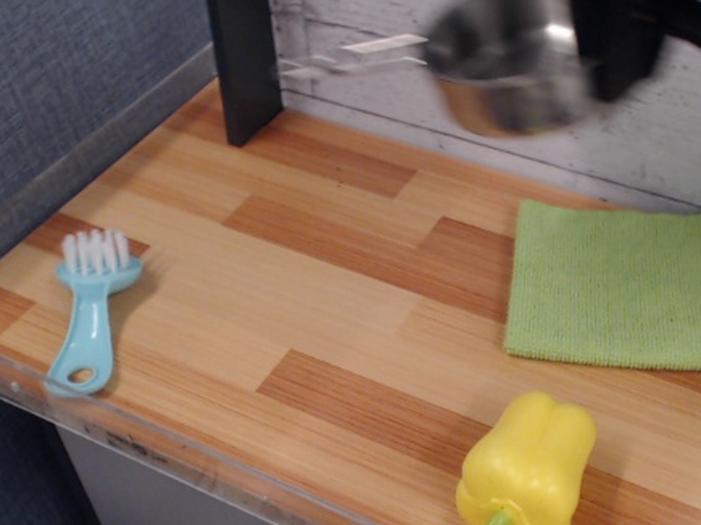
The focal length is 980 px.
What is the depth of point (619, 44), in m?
0.353
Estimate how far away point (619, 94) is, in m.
0.371
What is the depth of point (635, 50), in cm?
34.9
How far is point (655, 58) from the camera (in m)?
0.374
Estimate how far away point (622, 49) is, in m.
0.354
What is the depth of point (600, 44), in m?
0.374
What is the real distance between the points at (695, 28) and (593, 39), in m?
0.047
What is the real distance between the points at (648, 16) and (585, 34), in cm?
3.3
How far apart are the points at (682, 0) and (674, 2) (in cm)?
0.3
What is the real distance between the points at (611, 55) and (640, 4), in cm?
2.9
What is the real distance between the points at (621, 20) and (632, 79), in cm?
2.5
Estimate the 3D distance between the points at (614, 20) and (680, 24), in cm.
2.4
